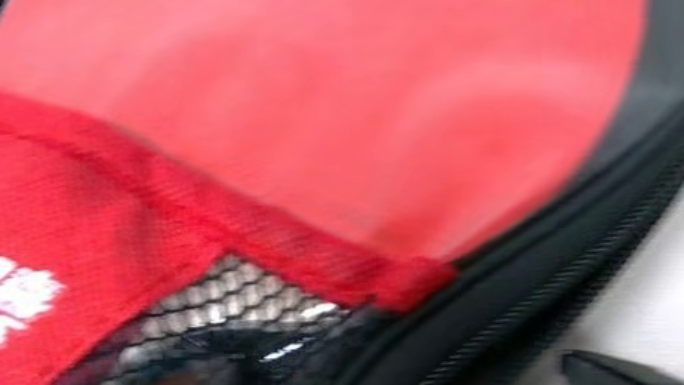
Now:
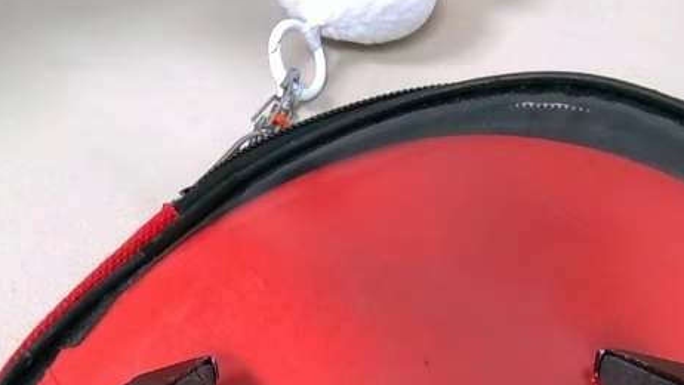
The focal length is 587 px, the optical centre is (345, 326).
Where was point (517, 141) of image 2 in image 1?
out of view
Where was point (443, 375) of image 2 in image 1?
out of view
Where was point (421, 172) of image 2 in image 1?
out of view
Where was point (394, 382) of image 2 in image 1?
out of view
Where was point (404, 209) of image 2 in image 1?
out of view
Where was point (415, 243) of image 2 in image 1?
out of view
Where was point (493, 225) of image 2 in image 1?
out of view
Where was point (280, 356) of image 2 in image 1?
out of view
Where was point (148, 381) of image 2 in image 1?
on the gripper
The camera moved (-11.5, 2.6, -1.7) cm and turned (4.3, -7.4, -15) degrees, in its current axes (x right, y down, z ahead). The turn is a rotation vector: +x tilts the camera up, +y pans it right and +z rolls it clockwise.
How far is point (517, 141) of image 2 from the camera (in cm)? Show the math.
Same point in image 1: out of view, so can't triangulate
Estimated depth ≈ 12.4 cm
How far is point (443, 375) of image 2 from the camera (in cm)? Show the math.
Same point in image 1: out of view, so can't triangulate
Estimated depth ≈ 10.3 cm
